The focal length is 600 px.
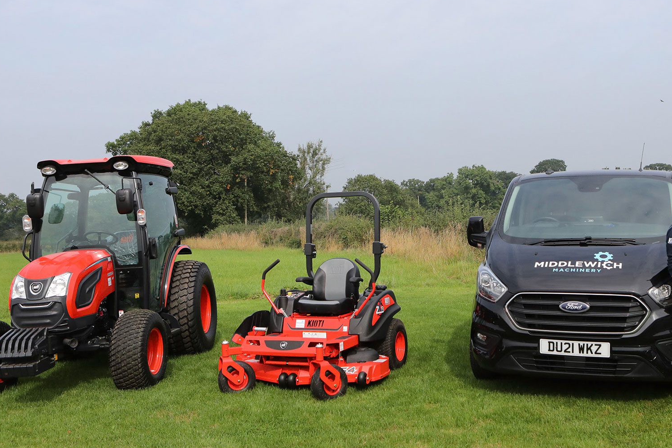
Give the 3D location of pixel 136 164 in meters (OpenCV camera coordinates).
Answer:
(-2.18, -0.65, 6.70)

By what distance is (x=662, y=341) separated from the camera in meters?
4.58

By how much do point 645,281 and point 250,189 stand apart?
40.8 m

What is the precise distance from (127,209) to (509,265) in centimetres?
365

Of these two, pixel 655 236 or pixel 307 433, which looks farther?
pixel 655 236

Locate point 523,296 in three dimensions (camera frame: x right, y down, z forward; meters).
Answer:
(1.58, 0.62, 5.00)

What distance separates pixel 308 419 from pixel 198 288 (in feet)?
10.1

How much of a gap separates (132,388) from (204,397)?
0.77 m

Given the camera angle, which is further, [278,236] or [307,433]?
[278,236]

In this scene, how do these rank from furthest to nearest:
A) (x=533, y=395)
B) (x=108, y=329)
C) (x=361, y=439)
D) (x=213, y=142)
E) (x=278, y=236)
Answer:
1. (x=213, y=142)
2. (x=278, y=236)
3. (x=108, y=329)
4. (x=533, y=395)
5. (x=361, y=439)

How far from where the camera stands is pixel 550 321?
15.9ft

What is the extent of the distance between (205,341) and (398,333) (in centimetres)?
263

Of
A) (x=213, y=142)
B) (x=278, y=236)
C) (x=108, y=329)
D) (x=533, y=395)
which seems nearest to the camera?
(x=533, y=395)

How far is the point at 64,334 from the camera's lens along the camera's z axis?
18.4 feet

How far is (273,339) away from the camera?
5.70 m

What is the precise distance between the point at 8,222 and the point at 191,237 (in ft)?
91.2

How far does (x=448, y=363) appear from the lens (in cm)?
648

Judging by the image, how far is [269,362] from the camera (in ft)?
19.2

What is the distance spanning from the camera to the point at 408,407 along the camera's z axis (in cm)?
498

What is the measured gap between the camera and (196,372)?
6.48 meters

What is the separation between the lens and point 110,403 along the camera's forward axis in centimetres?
541

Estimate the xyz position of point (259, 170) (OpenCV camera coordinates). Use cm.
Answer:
(-553, -388, 4382)
